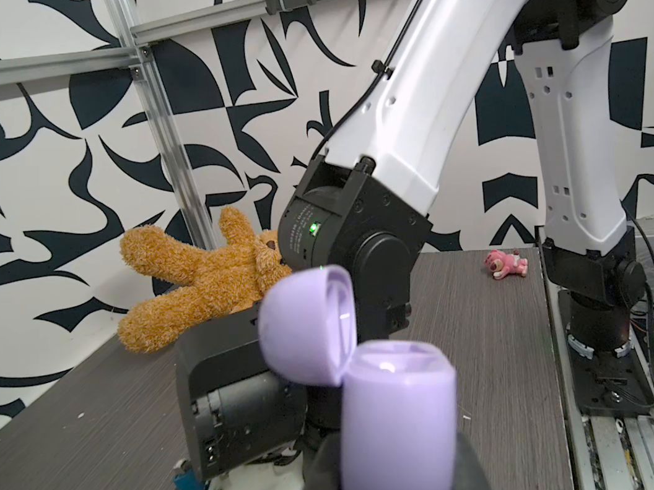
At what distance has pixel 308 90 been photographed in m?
0.79

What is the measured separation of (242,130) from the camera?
0.88 metres

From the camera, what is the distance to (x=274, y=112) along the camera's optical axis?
832mm

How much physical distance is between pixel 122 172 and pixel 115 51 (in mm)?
207

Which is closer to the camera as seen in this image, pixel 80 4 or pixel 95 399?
pixel 95 399

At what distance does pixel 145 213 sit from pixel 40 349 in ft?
0.94

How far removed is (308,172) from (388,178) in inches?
2.31

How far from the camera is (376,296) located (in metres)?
0.22

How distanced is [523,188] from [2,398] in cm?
86.1

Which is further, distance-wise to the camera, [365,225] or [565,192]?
[565,192]

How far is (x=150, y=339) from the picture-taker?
643 mm

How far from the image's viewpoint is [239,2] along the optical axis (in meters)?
0.75

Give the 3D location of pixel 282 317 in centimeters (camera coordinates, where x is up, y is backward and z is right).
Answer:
(-1.3, -8.1, -0.7)

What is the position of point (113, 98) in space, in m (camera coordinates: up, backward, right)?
(0.264, -0.849, -0.395)

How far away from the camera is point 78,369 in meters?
0.71

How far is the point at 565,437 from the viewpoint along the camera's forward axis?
38.5 centimetres
